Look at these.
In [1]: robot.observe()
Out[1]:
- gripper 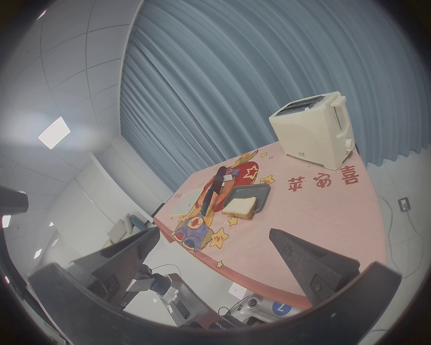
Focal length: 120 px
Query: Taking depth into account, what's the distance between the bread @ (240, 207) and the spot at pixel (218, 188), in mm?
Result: 209 mm
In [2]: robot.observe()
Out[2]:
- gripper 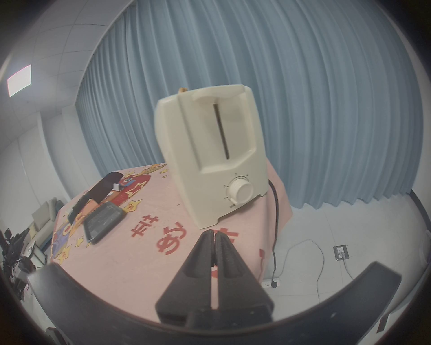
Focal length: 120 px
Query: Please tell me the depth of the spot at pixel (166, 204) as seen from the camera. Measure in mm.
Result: 218 mm
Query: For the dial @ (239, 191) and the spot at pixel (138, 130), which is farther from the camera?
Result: the spot at pixel (138, 130)
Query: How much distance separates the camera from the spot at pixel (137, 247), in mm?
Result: 133 mm
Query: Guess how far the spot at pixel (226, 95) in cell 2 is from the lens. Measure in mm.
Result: 87 mm
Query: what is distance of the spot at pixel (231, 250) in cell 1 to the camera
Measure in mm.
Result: 251 mm
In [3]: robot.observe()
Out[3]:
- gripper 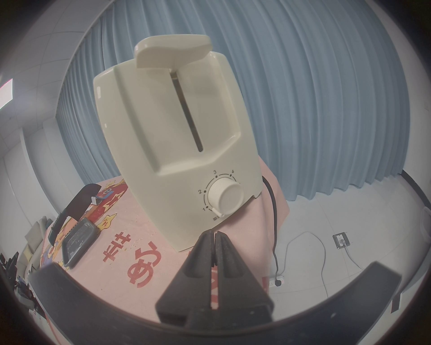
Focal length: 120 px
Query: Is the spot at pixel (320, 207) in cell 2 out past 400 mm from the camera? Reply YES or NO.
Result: YES
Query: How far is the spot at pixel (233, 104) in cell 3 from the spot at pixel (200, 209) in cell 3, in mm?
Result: 94 mm
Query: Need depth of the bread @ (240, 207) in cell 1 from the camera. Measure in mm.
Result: 318 mm
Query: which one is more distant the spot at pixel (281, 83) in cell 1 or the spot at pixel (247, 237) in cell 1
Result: the spot at pixel (281, 83) in cell 1
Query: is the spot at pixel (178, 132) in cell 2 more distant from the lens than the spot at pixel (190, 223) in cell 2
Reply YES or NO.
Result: NO
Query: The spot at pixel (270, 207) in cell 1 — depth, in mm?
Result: 279 mm
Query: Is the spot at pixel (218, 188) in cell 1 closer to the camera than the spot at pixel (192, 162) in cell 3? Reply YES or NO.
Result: NO
